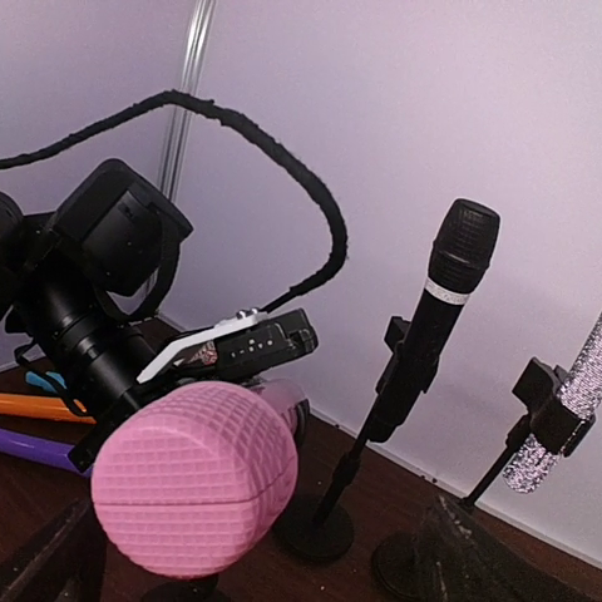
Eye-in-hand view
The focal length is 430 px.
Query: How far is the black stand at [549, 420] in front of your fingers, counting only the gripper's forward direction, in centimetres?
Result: 16.3
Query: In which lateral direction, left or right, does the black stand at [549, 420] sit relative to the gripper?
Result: right
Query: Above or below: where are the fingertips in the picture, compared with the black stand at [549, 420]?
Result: below
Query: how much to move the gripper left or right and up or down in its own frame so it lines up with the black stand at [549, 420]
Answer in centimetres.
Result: 25.0 right and 12.5 down
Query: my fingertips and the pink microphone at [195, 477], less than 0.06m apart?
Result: yes
